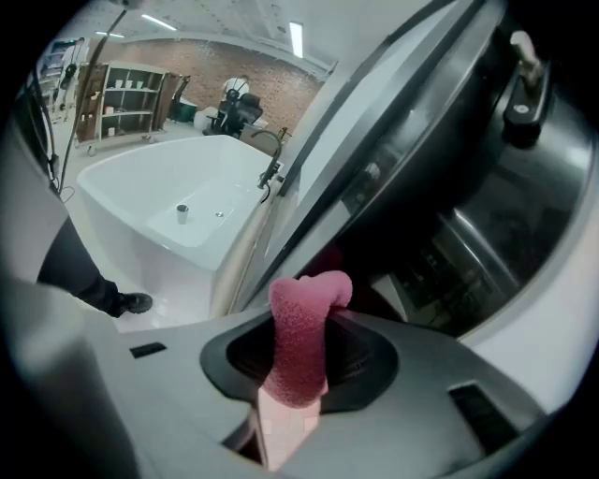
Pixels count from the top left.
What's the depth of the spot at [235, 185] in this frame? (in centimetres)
~142 cm
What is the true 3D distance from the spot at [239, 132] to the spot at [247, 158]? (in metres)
~0.82 m
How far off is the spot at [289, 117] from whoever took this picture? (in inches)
~111 in
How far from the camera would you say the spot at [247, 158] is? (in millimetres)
~1339 mm
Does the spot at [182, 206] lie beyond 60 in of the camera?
no
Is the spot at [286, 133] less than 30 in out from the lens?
no
